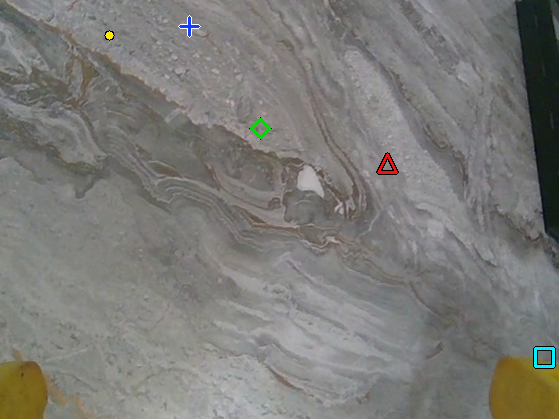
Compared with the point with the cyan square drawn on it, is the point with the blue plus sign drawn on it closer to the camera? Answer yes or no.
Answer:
Yes.
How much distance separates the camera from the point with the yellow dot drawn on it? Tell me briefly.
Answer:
8.0 in, roughly.
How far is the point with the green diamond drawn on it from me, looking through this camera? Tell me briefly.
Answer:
Depth: 9.9 in.
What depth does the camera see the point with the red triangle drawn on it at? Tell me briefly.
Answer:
Roughly 12.8 in.
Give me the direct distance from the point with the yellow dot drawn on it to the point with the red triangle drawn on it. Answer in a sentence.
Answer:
That's roughly 8.0 in.
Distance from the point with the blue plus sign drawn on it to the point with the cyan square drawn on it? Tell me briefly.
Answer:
~16.3 in
